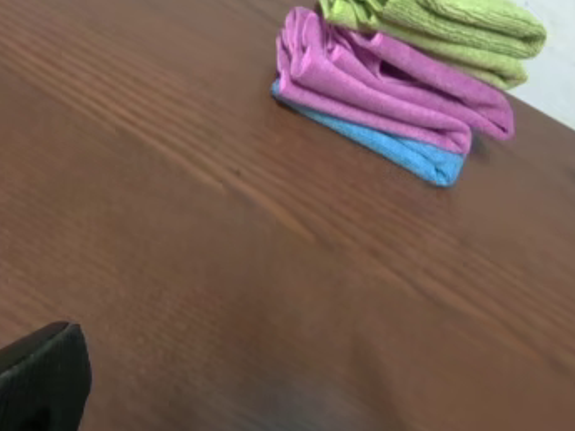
**How distant is the cloth at (420, 157) from the gripper fingertips? I need it in centimetres.**
32.7

